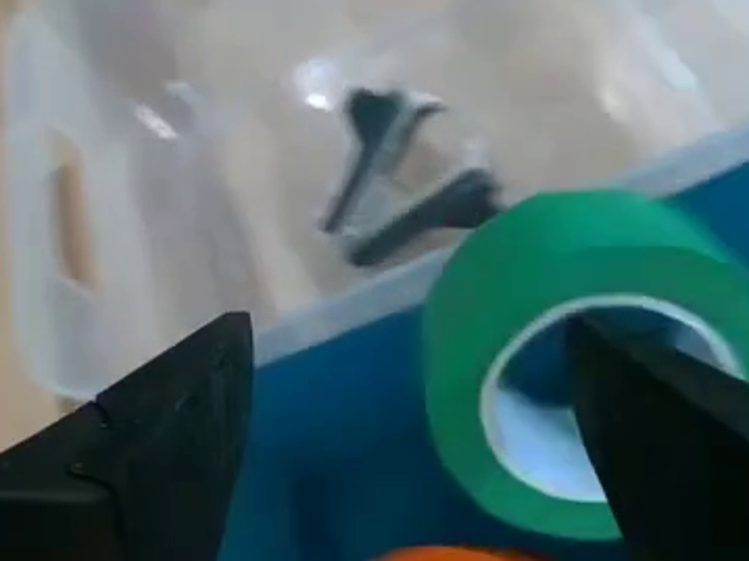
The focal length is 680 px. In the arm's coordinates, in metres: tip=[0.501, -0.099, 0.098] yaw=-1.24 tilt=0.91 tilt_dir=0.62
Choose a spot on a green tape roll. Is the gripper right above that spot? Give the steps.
Green tape roll: at (593, 247)
Spot straight below the gripper: (428, 343)
Error right in the picture ≈ 0.028 m
Error up in the picture ≈ 0.008 m
Picture right, in the arm's axes = (cos(yaw), sin(yaw)) = (cos(-1.24), sin(-1.24)) = (0.325, -0.946)
Picture up, in the arm's axes = (-sin(yaw), cos(yaw)) = (0.946, 0.325)
Move = error right × picture right + error up × picture up = 0.028 × (0.325, -0.946) + 0.008 × (0.946, 0.325) = (0.017, -0.024) m
Target = tip + move = (0.501, -0.099) + (0.017, -0.024) = (0.518, -0.123) m
Length of the move = √(0.017² + (-0.024)²) = 0.029 m
Lined up (within 0.02 m)? 0.029 ≥ 0.02, so no
